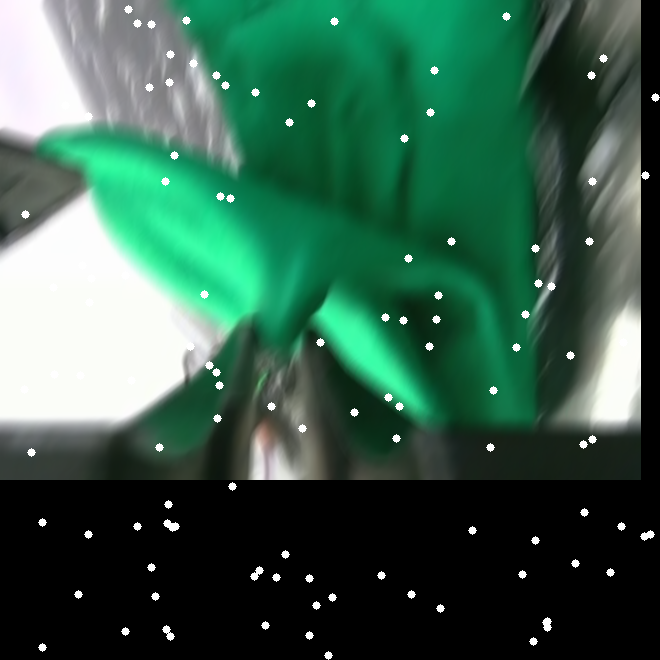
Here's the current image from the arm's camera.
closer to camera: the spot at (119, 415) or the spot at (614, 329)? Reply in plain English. The spot at (614, 329) is nearer the lens.
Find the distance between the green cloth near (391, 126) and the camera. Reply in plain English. It's 193 millimeters away.
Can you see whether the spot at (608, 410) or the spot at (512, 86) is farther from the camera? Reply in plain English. Looks like the spot at (608, 410).
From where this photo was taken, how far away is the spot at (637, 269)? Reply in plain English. Maybe 159 millimeters.
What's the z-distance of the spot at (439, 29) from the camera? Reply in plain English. Somewhere near 164 millimeters.
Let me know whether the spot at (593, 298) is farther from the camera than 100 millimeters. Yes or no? yes
